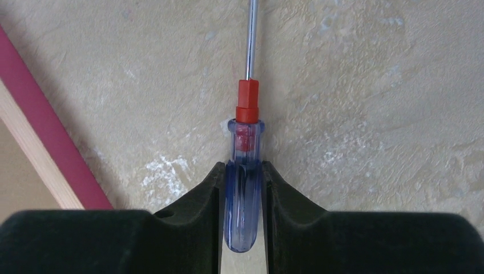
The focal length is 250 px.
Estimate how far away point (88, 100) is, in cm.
15.2
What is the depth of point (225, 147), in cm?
15.3
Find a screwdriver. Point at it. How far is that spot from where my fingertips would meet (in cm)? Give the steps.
Where the fingertips would meet: at (243, 166), depth ≈ 15.0 cm
Screwdriver: at (246, 125), depth ≈ 12.9 cm
Ahead = object depth - fingertip depth = 12.9 - 15.0 = -2.1 cm
Right of the fingertips ≈ 0.1 cm
Down from the fingertips ≈ -2.3 cm
Straight-line distance = √(ahead² + right² + down²) = √((-2.1)² + 0.1² + (-2.3)²) = 3.1 cm
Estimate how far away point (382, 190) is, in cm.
15.3
